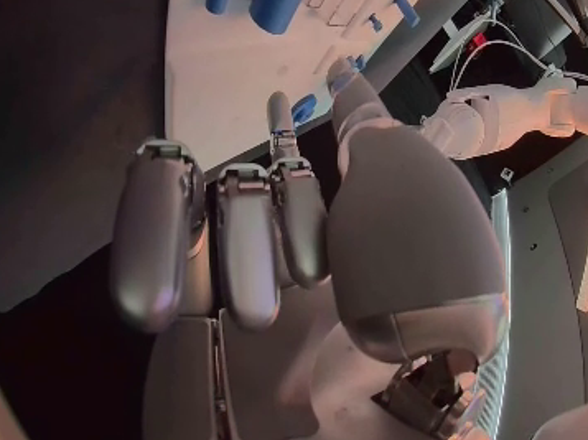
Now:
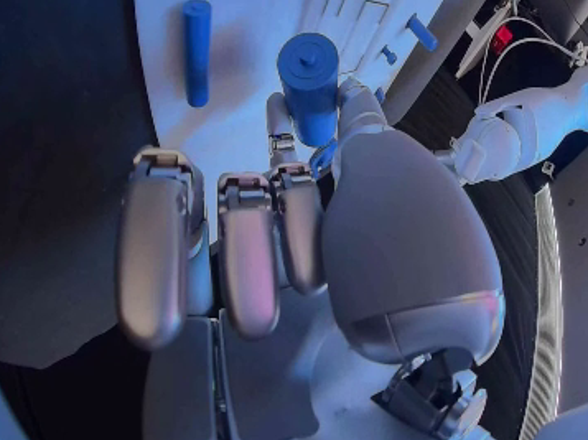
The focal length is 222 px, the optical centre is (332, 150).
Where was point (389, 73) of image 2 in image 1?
[372, 42]
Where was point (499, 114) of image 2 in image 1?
[468, 101]
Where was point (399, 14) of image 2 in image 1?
out of view
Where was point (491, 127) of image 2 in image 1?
[459, 111]
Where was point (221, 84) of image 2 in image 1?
[236, 2]
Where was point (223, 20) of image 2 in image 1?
out of view
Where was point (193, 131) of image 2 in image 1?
[199, 42]
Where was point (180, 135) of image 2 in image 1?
[187, 43]
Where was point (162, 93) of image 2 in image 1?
out of view
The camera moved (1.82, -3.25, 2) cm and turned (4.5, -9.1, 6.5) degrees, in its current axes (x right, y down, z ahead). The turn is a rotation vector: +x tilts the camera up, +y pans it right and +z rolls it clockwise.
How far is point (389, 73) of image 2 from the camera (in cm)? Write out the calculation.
In image 1: (372, 42)
Lens distortion: too large to triangulate
Depth ≈ 36.1 cm
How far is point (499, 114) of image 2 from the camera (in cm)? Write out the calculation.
In image 1: (468, 101)
Lens distortion: too large to triangulate
Depth ≈ 31.7 cm
